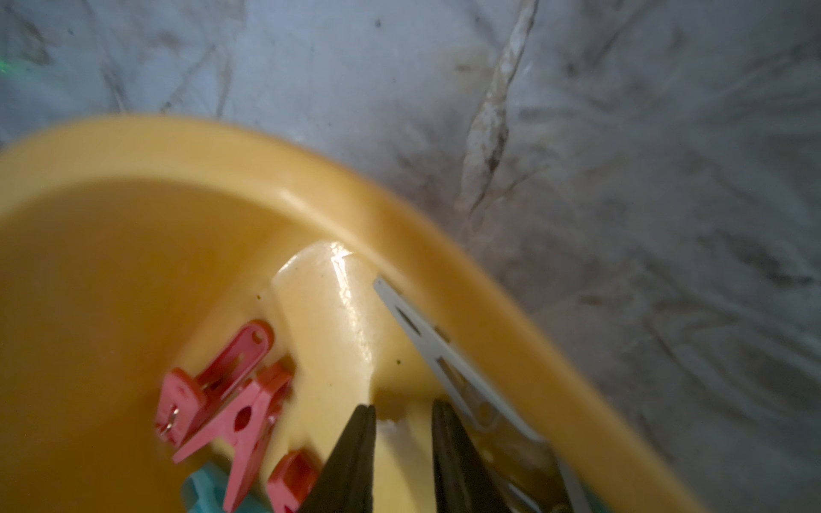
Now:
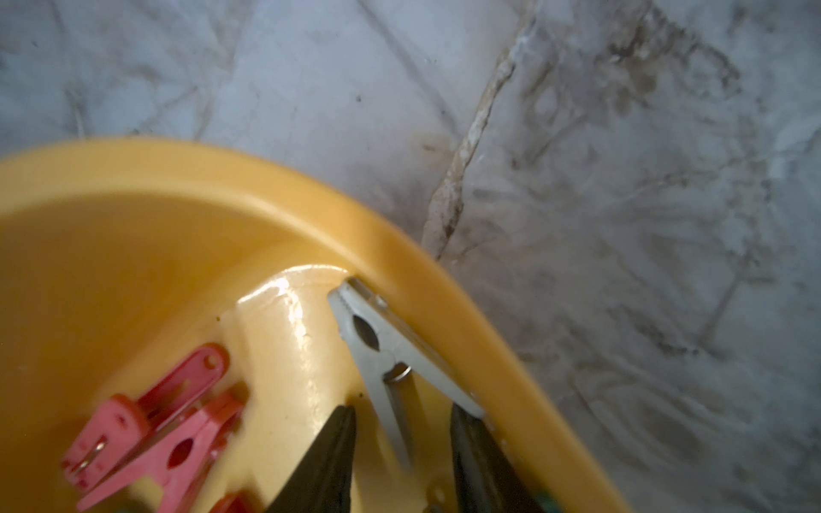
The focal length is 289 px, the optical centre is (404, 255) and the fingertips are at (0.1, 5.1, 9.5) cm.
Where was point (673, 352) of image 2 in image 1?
[791, 283]
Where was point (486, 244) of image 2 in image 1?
[538, 174]
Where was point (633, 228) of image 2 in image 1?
[738, 128]
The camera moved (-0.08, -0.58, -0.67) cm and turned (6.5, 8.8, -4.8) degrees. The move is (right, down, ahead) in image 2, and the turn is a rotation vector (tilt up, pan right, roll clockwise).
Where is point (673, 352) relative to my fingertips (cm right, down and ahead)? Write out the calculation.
In image 1: (791, 283)
Lens distortion: small
With the camera's turn undone = (791, 283) rotated by (-6.5, -8.8, 4.8) degrees = (690, 335)
Shift in x = 690 - 673 = 17 px
Pixels from centre = 690 - 404 = 286 px
Depth = (focal length · move right - pixels from centre · move ahead) / shift = (289 · (-0.08) - 286 · (-0.67)) / 17 = (-23.12 - (-191.62)) / 17 = 168.5 / 17 = 9.9 cm
Right of the camera ≈ 9.3 cm
Down from the camera ≈ 3.1 cm
From the fingertips = (right, down, depth) - fingertips = (9.3, 3.1, 9.9) - (0.1, 5.1, 9.5) = (9.2, -2.0, 0.4) cm
If I closed now, would that point be between the fingertips? no
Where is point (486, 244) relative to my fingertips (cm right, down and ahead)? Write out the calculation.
In image 1: (538, 174)
Lens distortion: small, but non-square pixels can throw off triangulation
Estimated depth ≈ 9.6 cm
Right of the camera = (x - centre x) · depth / focal length = (486 - 404) · 9.6 / 289 = 2.7 cm
Down from the camera = (y - centre y) · depth / focal length = (244 - 255) · 9.6 / 289 = -0.4 cm
From the fingertips = (right, down, depth) - fingertips = (2.7, -0.4, 9.6) - (0.1, 5.1, 9.5) = (2.6, -5.5, 0.1) cm
If I closed now, would that point be between the fingertips? no
